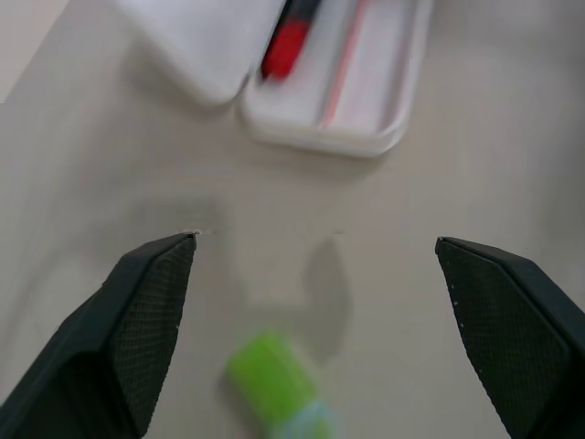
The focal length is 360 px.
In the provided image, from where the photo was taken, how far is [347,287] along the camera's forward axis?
0.545ft

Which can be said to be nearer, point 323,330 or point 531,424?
point 531,424

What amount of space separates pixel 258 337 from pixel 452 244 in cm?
9.9

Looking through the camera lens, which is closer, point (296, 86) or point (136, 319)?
point (136, 319)

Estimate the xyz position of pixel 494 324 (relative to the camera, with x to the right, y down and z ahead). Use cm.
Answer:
(4.2, 2.2, 7.5)

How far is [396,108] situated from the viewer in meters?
0.19

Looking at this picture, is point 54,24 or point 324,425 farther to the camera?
point 54,24

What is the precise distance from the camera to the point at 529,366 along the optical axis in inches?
2.55

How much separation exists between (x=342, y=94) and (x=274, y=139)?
0.04 metres

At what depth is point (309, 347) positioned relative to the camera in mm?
158

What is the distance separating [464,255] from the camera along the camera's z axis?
0.09m

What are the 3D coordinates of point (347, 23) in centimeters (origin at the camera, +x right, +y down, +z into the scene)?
(3.4, -12.1, 21.8)

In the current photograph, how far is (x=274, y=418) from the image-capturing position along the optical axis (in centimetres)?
14.6

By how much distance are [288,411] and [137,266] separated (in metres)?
0.11

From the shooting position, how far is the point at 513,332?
0.07 meters

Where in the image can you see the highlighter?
(273, 380)

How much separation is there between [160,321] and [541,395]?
2.87 inches

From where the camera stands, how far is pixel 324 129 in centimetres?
19.6
